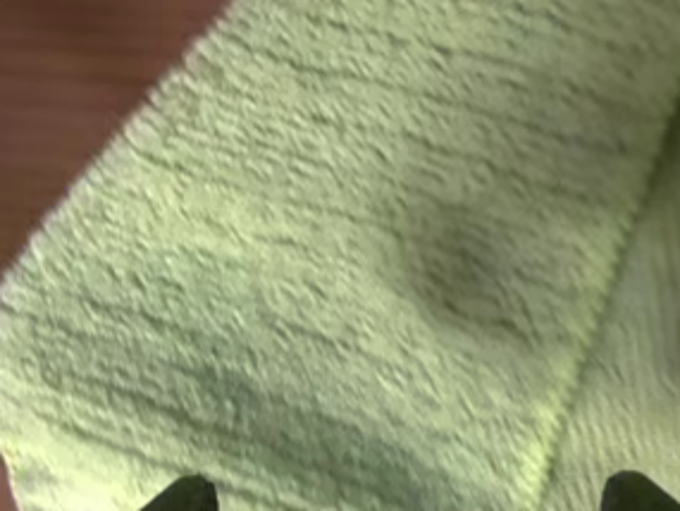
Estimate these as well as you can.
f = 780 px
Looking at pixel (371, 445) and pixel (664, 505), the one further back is pixel (371, 445).
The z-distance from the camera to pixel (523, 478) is 127 mm.
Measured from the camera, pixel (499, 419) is 126 mm away.
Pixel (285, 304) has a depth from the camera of 140 mm.
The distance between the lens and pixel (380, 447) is 138 mm.
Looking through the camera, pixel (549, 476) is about 125 mm away.
